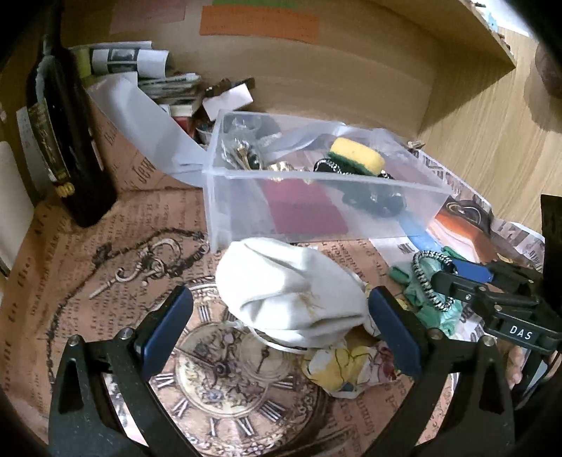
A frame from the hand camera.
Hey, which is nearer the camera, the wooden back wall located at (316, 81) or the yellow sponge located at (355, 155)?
yellow sponge
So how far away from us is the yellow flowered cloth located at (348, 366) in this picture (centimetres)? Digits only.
10.3
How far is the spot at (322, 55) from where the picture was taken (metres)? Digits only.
0.296
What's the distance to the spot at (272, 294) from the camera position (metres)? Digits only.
0.093
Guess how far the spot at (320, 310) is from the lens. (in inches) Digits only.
3.8
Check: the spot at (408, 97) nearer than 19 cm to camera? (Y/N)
N.
